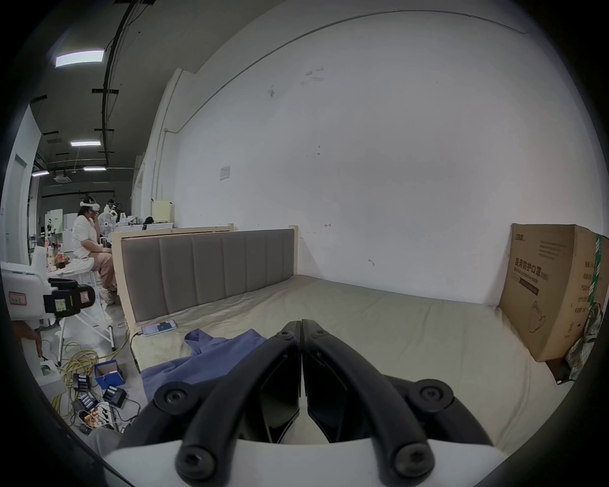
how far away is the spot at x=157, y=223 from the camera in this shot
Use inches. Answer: 115.4 in
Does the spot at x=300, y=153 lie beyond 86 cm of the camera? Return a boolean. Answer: true
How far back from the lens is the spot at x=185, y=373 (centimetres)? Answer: 32.2 cm
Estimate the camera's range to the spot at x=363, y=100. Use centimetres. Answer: 100.0 cm
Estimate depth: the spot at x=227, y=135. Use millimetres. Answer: 1935 mm
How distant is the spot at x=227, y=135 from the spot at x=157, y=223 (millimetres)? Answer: 2500 mm
